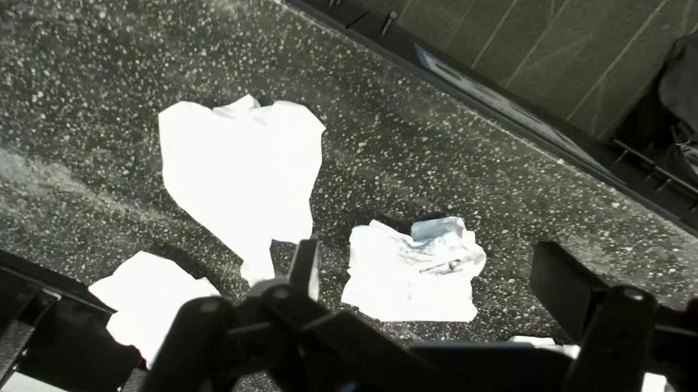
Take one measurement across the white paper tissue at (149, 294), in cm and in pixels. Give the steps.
True span: about 7.7 cm
Edges: (111, 335), (177, 265)
Apparent span = sqrt((177 - 111)^2 + (335 - 265)^2) = 96 px
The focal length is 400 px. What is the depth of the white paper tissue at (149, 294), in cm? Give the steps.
Depth = focal length * true span / apparent span = 400 * 7.7 / 96 = 32.1 cm
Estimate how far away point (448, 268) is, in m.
0.29
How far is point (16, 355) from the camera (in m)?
0.33
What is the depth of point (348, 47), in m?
0.26
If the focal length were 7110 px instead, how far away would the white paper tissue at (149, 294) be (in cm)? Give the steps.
Depth = focal length * true span / apparent span = 7110 * 7.7 / 96 = 570.3 cm
